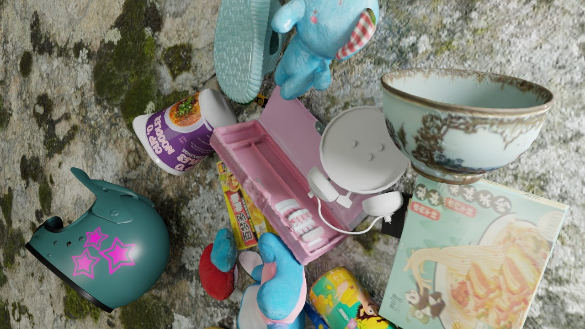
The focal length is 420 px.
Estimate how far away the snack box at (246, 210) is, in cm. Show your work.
Opposite edges: (220, 160), (275, 234)
Actual span: about 15.1 cm
Apparent span = sqrt((275 - 220)^2 + (234 - 160)^2) = 92 px
Distance = focal length * actual span / apparent span = 420 * 15.1 / 92 = 68.9 cm
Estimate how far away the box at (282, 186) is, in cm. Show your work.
Opposite edges: (243, 122), (336, 245)
Actual span: about 21.2 cm
Apparent span = sqrt((336 - 243)^2 + (245 - 122)^2) = 154 px
Distance = focal length * actual span / apparent span = 420 * 21.2 / 154 = 57.8 cm
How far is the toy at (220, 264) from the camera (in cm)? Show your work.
Opposite edges: (222, 228), (222, 300)
Actual span: about 11.9 cm
Apparent span = 300 - 228 = 72 px
Distance = focal length * actual span / apparent span = 420 * 11.9 / 72 = 69.4 cm
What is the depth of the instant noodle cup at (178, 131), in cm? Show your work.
Opposite edges: (147, 153), (229, 103)
Actual span: about 16.0 cm
Apparent span = sqrt((229 - 147)^2 + (153 - 103)^2) = 96 px
Distance = focal length * actual span / apparent span = 420 * 16.0 / 96 = 70.0 cm
